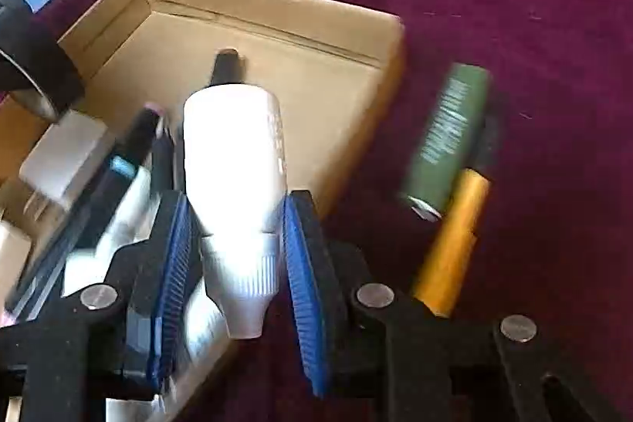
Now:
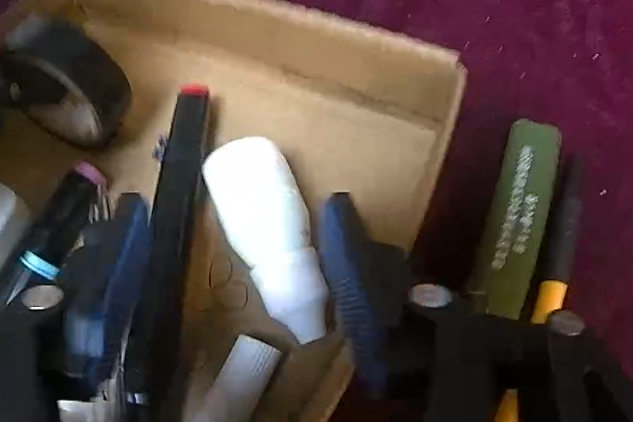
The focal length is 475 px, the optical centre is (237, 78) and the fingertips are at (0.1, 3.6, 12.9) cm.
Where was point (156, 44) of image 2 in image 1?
[202, 22]
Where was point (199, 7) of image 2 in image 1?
out of view
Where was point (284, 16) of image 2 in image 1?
out of view
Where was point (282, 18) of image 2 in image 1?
[283, 0]
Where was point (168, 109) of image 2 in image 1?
[209, 68]
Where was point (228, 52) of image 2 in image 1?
[252, 25]
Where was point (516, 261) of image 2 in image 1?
[445, 159]
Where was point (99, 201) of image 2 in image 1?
[162, 128]
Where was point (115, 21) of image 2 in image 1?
[172, 8]
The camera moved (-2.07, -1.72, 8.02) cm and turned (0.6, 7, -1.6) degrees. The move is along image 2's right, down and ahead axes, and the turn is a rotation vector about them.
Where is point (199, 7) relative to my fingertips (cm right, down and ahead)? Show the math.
In image 1: out of view, so can't triangulate
Depth: about 19.6 cm
Right of the camera = (x - centre x) * depth / focal length = (199 - 237) * 19.6 / 475 = -1.6 cm
Down from the camera = (y - centre y) * depth / focal length = (7 - 78) * 19.6 / 475 = -2.9 cm
From the fingertips = (right, down, depth) - fingertips = (-1.6, -2.9, 19.6) - (0.1, 3.6, 12.9) = (-1.7, -6.5, 6.7) cm
Would closing now pinch that exact spot? no
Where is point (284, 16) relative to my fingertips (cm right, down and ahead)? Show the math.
In image 1: out of view, so can't triangulate
Depth: about 17.1 cm
Right of the camera = (x - centre x) * depth / focal length = (284 - 237) * 17.1 / 475 = 1.7 cm
Down from the camera = (y - centre y) * depth / focal length = (16 - 78) * 17.1 / 475 = -2.2 cm
From the fingertips = (right, down, depth) - fingertips = (1.7, -2.2, 17.1) - (0.1, 3.6, 12.9) = (1.6, -5.8, 4.2) cm
Would closing now pinch that exact spot? no
